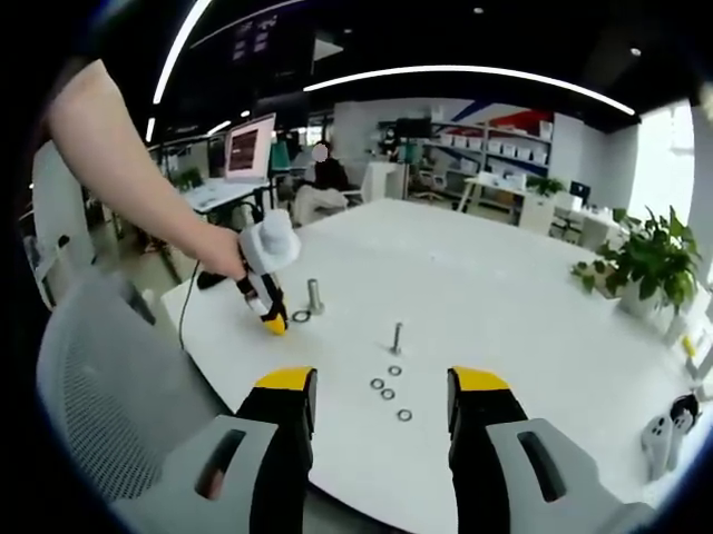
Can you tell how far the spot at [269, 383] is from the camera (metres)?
0.08
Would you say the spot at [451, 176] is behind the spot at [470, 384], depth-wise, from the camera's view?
Yes.
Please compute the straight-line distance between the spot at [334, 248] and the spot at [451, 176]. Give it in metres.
5.19
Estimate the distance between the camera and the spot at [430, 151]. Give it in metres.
5.21
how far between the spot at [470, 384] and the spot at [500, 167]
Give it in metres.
5.68
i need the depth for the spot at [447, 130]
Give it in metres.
4.80
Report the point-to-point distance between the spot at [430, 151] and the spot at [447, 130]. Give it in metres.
0.71
